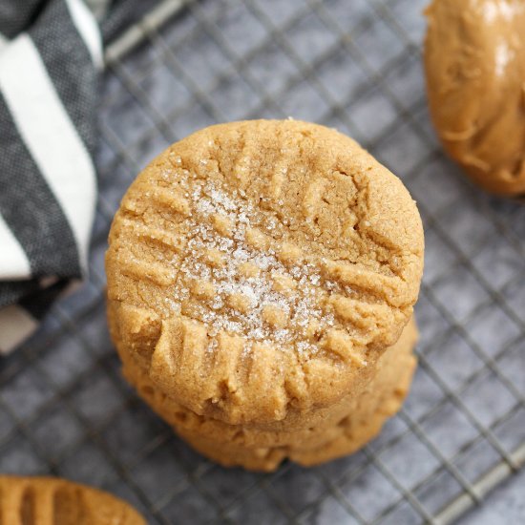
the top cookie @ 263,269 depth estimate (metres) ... 0.218
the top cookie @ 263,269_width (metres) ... 0.061
